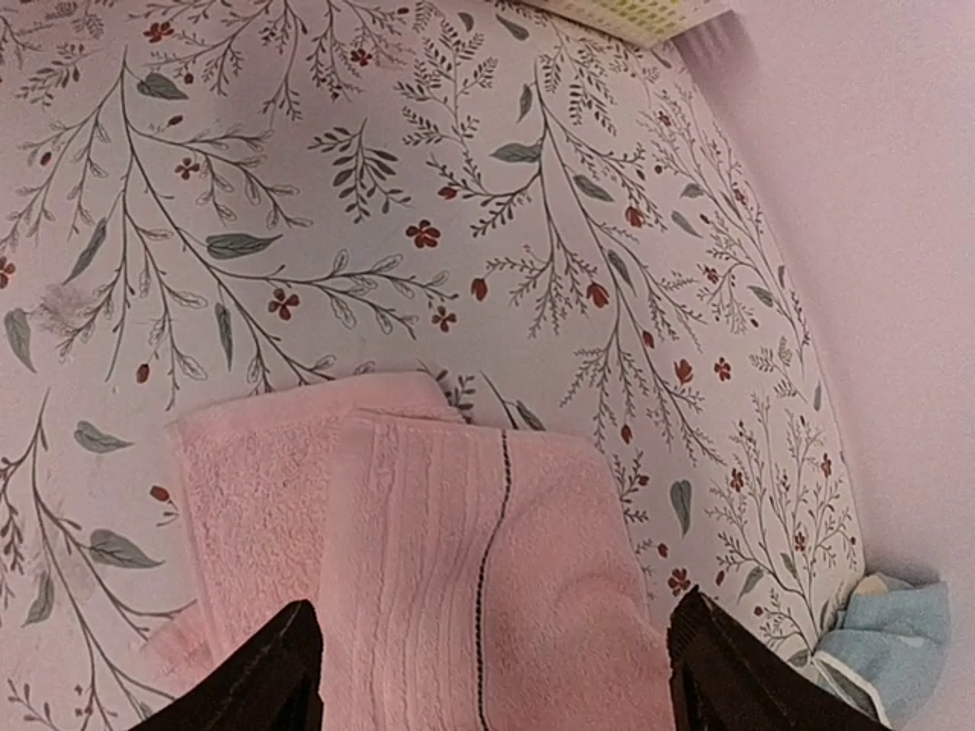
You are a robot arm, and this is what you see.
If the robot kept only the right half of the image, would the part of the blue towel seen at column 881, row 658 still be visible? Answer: yes
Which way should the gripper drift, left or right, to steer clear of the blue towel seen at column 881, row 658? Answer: left
